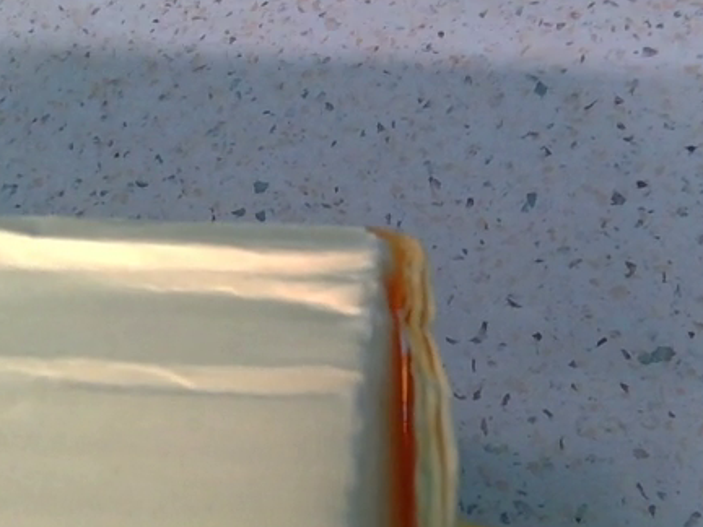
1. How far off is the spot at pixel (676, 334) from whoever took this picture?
5.3 inches
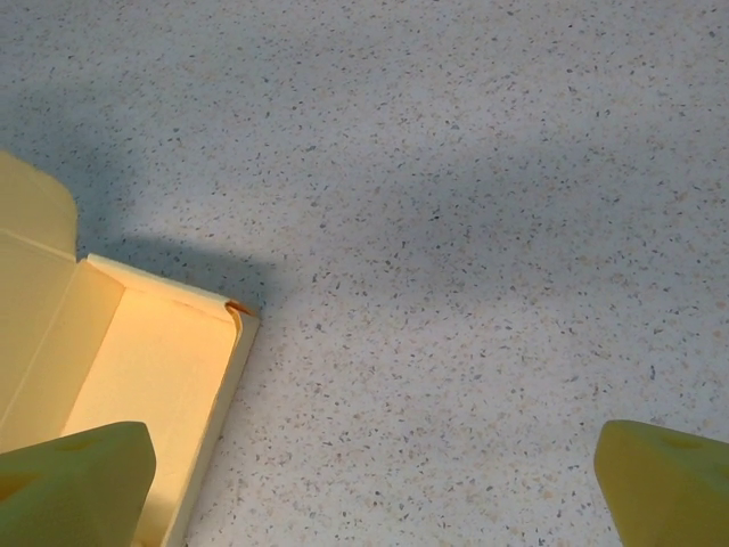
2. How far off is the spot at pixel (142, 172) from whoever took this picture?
12.9 inches
